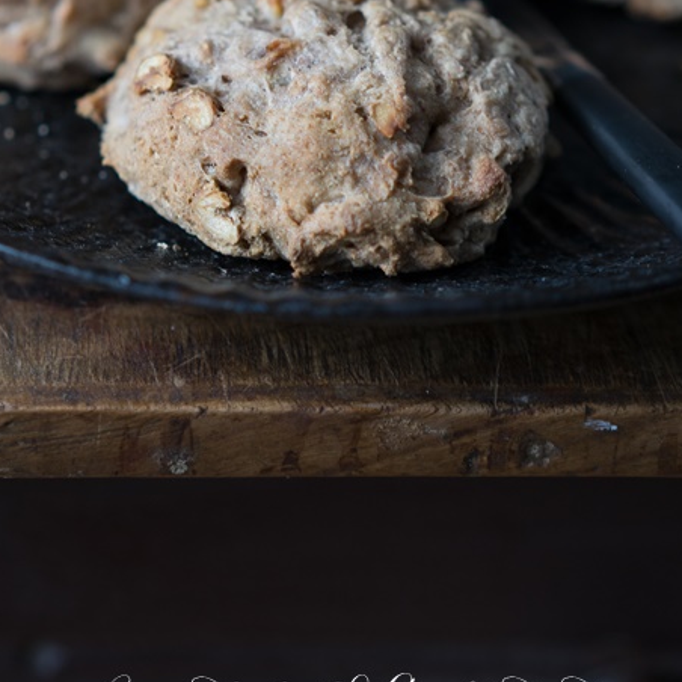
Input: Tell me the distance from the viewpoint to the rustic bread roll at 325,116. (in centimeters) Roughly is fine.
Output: Approx. 39 centimeters
